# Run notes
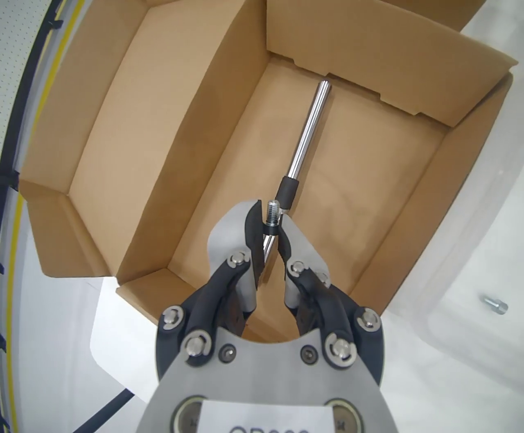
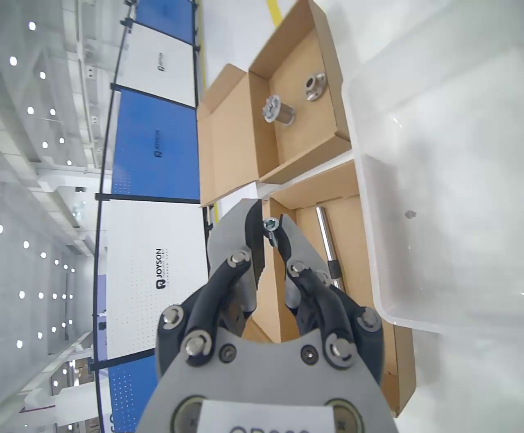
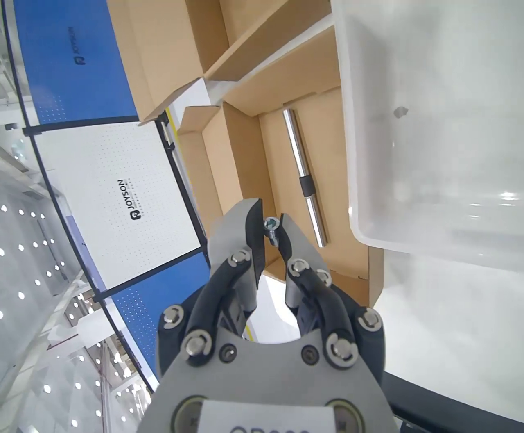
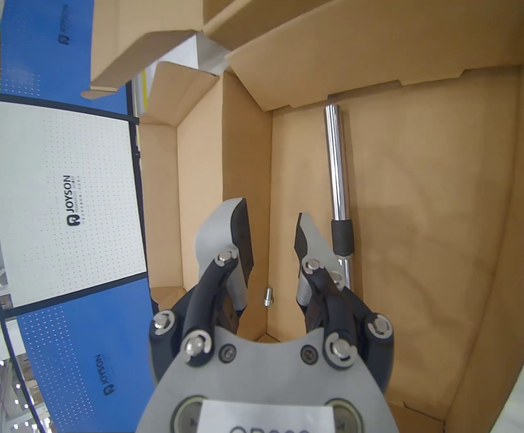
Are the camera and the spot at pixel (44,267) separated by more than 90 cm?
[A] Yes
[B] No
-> A
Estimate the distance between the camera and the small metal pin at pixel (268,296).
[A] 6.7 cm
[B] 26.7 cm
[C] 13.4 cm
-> B
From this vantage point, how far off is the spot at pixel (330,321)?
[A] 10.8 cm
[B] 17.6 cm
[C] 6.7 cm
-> C
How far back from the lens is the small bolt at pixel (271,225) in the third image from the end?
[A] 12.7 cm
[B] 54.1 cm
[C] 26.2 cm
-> A
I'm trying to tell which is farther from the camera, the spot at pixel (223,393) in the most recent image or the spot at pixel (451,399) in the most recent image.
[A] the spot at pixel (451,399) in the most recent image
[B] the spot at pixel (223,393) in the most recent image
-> A
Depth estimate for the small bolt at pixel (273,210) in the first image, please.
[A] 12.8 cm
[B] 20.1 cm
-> A
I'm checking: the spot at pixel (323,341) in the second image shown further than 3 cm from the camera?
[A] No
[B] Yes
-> B
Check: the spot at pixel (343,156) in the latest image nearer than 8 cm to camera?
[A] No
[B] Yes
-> A
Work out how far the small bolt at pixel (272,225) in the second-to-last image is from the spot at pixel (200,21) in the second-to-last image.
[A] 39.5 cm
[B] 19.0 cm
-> A
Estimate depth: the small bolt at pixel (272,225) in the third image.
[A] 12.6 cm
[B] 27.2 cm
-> A
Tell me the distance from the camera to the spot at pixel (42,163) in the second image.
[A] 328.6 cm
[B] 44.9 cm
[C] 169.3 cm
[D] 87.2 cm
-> A
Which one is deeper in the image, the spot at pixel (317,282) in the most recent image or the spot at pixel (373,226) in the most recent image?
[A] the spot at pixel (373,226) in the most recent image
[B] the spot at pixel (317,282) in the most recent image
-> A
